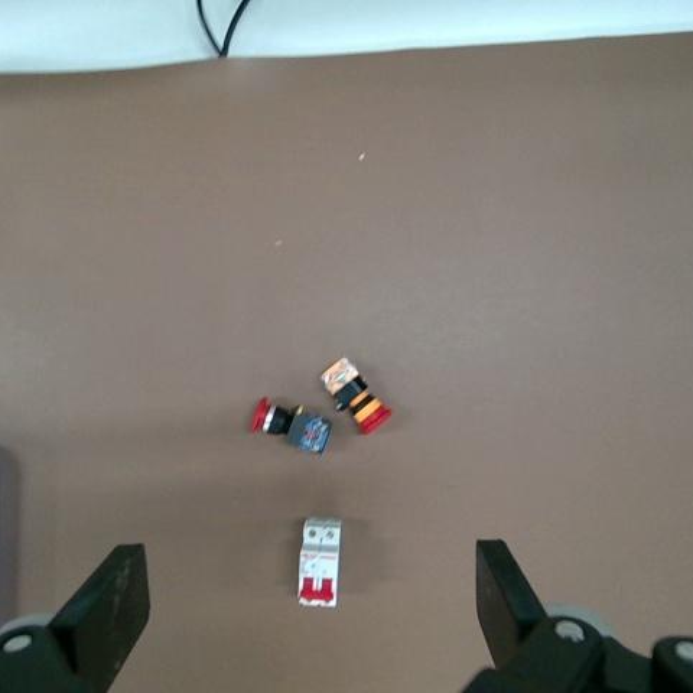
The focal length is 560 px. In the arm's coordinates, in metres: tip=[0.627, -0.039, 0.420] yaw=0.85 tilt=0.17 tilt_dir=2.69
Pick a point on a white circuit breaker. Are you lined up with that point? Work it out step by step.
White circuit breaker: at (318, 591)
Spot straight below the gripper: (353, 422)
Error right in the picture ≈ -0.034 m
Error up in the picture ≈ -0.149 m
Picture right, in the arm's axes = (cos(yaw), sin(yaw)) = (cos(0.85), sin(0.85)) = (0.660, 0.751)
Picture up, in the arm's axes = (-sin(yaw), cos(yaw)) = (-0.751, 0.660)
Move = error right × picture right + error up × picture up = -0.034 × (0.660, 0.751) + (-0.149) × (-0.751, 0.660) = (0.089, -0.124) m
New position = tip + move = (0.627, -0.039) + (0.089, -0.124) = (0.716, -0.163) m
Length of the move = √(0.089² + (-0.124)²) = 0.153 m
Lined up (within 0.02 m)? 0.153 ≥ 0.02, so no
